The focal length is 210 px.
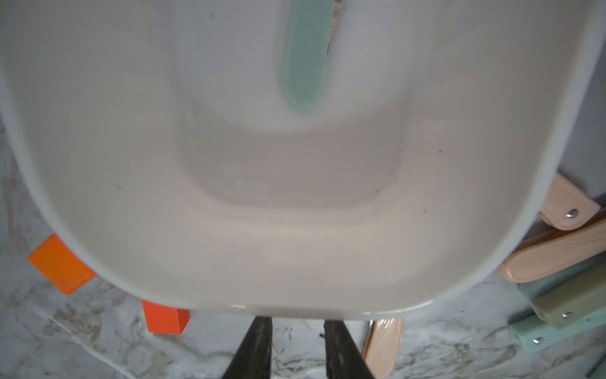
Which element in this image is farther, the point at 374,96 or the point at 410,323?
the point at 410,323

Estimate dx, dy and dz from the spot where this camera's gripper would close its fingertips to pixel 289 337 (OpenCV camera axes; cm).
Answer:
(-0.7, 5.2, 7.0)

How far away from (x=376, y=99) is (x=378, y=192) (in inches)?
1.90

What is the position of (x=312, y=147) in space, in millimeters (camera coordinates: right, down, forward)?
(8, -26, 123)

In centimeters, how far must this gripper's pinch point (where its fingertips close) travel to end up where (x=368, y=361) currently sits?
9.8

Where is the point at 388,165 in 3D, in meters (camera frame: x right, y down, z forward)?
(0.051, -0.017, 0.121)

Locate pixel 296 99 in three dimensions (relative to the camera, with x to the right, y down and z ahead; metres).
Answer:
(-0.001, -0.050, 0.115)

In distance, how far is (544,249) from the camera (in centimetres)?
12.4

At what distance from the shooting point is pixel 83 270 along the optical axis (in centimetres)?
12.3

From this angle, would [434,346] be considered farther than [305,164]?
Yes

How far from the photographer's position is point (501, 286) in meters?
0.144

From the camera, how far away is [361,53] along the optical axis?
10.9cm

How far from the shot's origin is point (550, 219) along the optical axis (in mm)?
121

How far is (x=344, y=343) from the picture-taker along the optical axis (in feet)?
0.232

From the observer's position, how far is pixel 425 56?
0.102 meters

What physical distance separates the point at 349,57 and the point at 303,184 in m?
0.067

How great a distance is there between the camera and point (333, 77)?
11.2cm

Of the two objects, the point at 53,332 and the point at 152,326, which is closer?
the point at 152,326

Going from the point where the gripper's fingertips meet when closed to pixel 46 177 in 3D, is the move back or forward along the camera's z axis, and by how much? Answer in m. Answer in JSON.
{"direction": "back", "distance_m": 0.025}

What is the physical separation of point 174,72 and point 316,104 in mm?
76

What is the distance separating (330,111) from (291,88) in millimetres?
24

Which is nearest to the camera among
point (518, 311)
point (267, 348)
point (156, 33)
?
point (267, 348)

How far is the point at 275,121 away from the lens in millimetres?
120

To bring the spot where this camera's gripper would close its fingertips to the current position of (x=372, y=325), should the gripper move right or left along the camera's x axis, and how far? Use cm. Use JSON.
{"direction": "right", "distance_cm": 5.2}

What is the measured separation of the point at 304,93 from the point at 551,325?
19.6 centimetres

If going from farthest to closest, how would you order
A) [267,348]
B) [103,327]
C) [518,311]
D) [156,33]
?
[103,327]
[518,311]
[156,33]
[267,348]

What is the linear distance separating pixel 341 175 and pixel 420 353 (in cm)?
14.6
